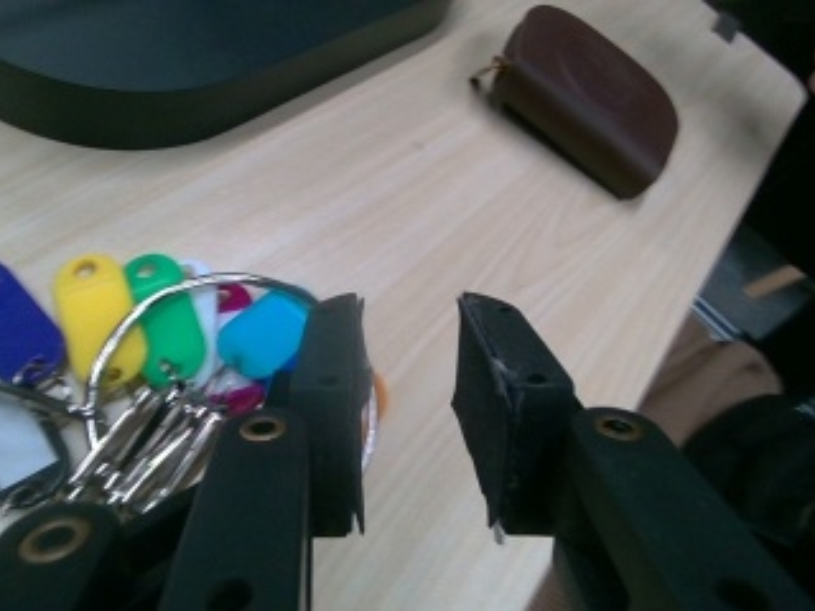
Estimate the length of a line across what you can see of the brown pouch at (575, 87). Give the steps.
Real span ≈ 10.2 cm
Edge pixels: (512, 36), (666, 162)
Span in pixels = √((666 - 512)² + (162 - 36)²) = 199 px
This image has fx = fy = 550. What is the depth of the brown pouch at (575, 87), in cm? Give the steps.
Depth = focal length × real span / span in pixels = 550 × 10.2 / 199 = 28.2 cm
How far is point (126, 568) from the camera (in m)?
0.060
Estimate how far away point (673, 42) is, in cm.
42.0
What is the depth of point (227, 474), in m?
0.063
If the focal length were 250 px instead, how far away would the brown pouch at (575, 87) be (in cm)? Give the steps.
Depth = focal length × real span / span in pixels = 250 × 10.2 / 199 = 12.8 cm
